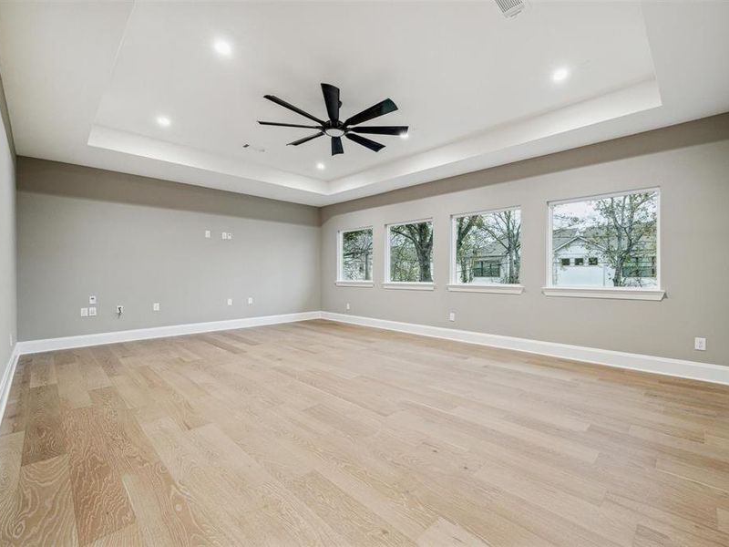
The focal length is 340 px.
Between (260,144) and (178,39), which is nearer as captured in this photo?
(178,39)

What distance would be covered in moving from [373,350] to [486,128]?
318 centimetres

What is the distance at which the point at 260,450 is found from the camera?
204cm

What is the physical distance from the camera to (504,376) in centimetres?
338

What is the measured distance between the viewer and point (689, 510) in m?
1.42

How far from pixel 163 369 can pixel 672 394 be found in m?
4.87

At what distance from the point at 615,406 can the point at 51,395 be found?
4.62 metres

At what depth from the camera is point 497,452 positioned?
1943 millimetres

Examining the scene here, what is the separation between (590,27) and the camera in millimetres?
2396

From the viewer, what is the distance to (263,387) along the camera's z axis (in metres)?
3.15

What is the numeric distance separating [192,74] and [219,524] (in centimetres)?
339

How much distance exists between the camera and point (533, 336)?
171 inches

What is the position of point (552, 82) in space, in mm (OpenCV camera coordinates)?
(1767, -1783, 3113)

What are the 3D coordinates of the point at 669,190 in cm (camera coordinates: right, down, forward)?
(317, -86, 339)

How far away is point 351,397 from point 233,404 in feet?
3.03

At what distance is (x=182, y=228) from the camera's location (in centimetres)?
596

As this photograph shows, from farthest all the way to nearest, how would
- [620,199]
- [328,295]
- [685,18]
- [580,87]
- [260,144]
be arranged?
[328,295] > [260,144] > [620,199] > [580,87] > [685,18]

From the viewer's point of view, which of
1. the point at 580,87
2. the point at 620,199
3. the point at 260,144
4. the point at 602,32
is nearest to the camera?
the point at 602,32

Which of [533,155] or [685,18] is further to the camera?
[533,155]

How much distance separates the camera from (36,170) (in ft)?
15.6

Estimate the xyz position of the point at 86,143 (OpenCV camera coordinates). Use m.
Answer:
(-3.25, -1.52, 4.21)

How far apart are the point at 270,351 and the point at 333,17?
369 centimetres

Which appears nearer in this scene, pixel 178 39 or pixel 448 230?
pixel 178 39
